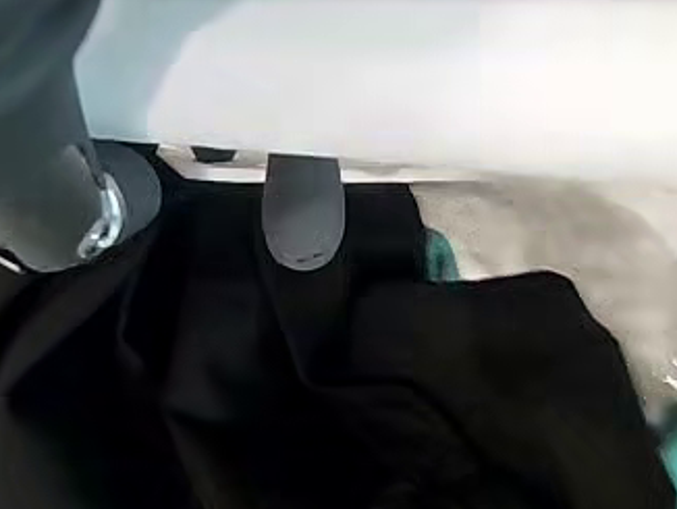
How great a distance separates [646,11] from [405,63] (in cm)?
2.5

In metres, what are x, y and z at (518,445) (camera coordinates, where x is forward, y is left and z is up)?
(0.148, -0.037, -0.039)

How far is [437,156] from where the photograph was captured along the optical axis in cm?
8.2

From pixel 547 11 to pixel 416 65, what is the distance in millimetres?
15

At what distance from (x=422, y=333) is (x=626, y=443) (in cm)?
4.6

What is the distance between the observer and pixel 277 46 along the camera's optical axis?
0.243 feet

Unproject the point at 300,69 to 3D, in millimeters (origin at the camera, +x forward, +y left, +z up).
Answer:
(75, 4, 22)

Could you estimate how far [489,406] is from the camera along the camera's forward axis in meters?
0.151

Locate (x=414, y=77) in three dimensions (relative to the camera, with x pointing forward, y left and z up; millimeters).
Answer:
(74, -8, 20)

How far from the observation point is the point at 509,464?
146 mm

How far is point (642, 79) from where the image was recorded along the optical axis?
0.237 ft

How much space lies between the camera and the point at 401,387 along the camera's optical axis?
153 mm

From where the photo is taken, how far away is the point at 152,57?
77 millimetres

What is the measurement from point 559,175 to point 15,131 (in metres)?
0.061

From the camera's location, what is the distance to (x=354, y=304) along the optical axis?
157 millimetres

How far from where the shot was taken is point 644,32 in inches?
2.82

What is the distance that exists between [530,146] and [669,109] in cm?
1.4

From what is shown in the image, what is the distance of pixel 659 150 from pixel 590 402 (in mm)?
92
